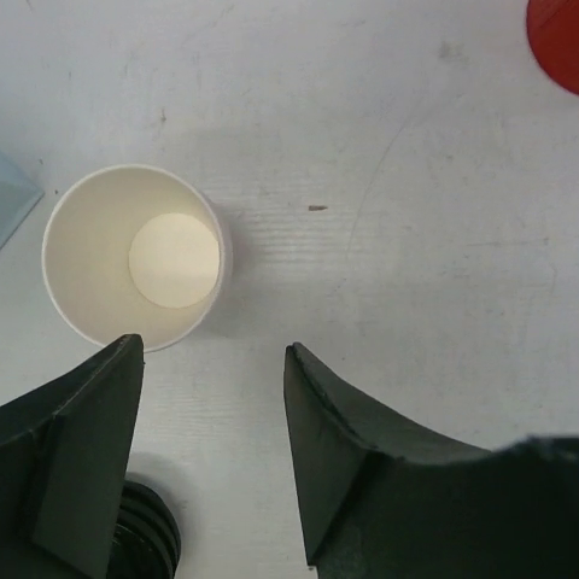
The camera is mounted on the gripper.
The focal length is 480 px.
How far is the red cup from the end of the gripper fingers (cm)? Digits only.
27.8

